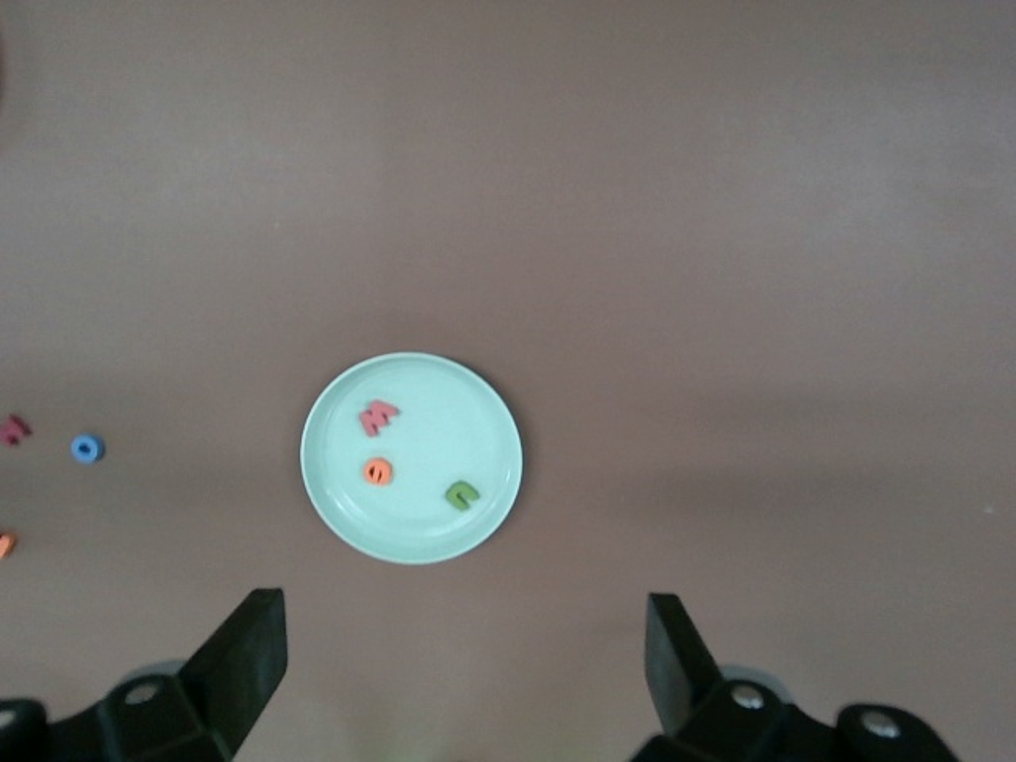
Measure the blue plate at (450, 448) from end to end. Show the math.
True span ≈ 19.9 cm
Opposite edges: (300, 457), (521, 457)
Apparent span = 521 − 300 = 221 px
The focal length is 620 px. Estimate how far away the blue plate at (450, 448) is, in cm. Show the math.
Depth = focal length × true span ÷ apparent span = 620 × 19.9 ÷ 221 = 55.8 cm
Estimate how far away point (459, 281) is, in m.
0.543
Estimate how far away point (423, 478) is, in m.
0.577
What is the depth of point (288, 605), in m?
0.611
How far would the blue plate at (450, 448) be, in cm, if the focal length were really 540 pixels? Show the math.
Depth = focal length × true span ÷ apparent span = 540 × 19.9 ÷ 221 = 48.6 cm
